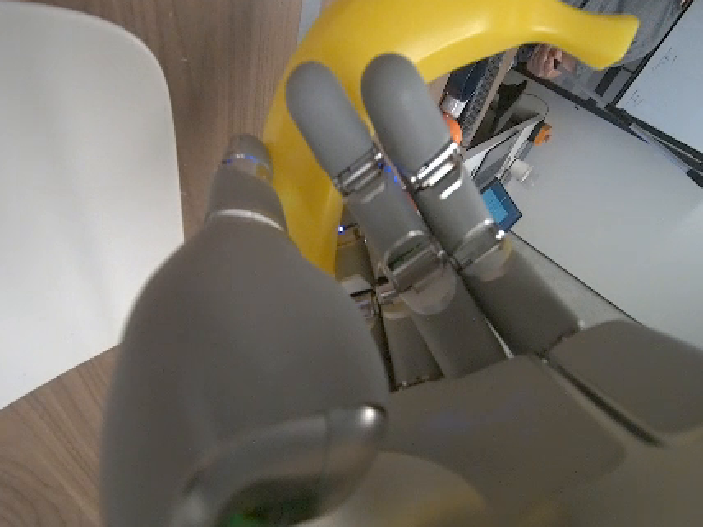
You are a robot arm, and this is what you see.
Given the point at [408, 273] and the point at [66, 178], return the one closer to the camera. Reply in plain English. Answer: The point at [408, 273] is nearer.
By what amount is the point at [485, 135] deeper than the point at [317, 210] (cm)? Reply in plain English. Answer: It's 139.2 cm deeper.
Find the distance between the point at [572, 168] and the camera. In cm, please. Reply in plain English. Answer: The point at [572, 168] sits about 207.8 cm away.
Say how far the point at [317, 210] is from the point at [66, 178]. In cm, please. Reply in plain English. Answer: That's roughly 14.4 cm.
